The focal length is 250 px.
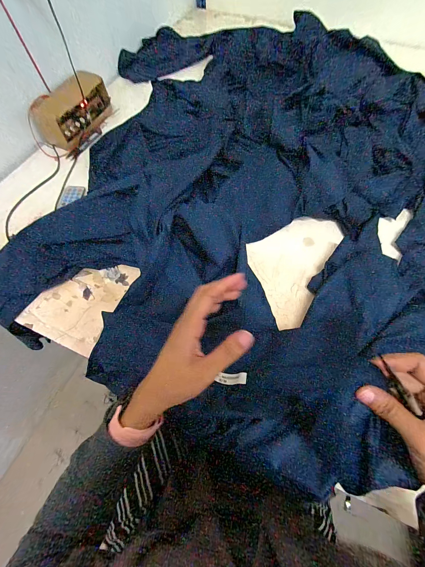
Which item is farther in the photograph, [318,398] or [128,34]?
[128,34]

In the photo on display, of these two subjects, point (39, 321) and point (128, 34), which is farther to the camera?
point (128, 34)

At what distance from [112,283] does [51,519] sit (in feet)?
1.01

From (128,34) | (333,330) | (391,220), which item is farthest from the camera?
(128,34)

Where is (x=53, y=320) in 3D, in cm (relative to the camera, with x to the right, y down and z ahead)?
(-26.8, 6.3, 41.7)

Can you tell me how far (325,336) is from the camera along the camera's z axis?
0.37 metres

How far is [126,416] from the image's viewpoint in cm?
25.7

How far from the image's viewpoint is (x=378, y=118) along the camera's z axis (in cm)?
52.3

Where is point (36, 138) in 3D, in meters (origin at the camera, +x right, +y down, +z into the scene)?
(-0.404, -0.331, 0.567)

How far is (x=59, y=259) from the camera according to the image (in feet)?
1.48

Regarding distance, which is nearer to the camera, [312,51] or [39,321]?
[39,321]

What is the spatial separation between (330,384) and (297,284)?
0.564 feet

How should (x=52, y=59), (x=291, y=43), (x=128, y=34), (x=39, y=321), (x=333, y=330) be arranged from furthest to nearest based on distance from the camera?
1. (x=128, y=34)
2. (x=291, y=43)
3. (x=52, y=59)
4. (x=39, y=321)
5. (x=333, y=330)

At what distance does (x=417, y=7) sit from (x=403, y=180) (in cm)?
66.8

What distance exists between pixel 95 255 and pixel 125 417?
30.3 cm

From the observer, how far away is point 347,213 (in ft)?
1.51

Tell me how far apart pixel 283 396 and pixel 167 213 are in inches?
13.67

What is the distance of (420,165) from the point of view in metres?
0.52

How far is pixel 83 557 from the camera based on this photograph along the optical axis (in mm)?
253

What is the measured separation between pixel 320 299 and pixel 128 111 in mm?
658

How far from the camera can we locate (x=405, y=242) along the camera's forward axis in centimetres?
46.9

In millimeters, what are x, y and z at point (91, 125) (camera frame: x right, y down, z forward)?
(-288, -377, 591)

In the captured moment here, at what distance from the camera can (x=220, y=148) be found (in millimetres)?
499
